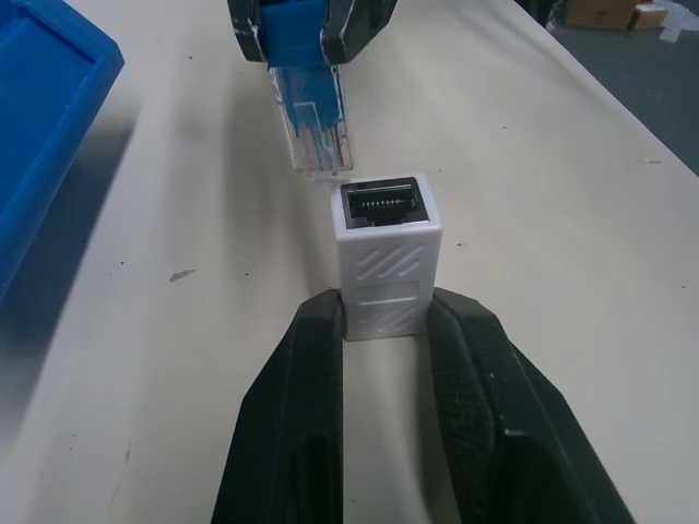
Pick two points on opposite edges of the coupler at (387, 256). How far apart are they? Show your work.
Physical size ≈ 1.9 cm
Opposite edges: (340, 262), (438, 251)
Size in the image = sqrt((438 - 340)^2 + (262 - 251)^2) = 99 px
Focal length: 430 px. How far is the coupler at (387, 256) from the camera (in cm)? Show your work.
Depth = focal length * physical size / size in the image = 430 * 1.9 / 99 = 8.3 cm
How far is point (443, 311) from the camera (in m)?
0.086
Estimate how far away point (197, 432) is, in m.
0.091
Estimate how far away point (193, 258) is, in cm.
12.2
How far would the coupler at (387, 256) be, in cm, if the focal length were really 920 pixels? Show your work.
Depth = focal length * physical size / size in the image = 920 * 1.9 / 99 = 17.7 cm
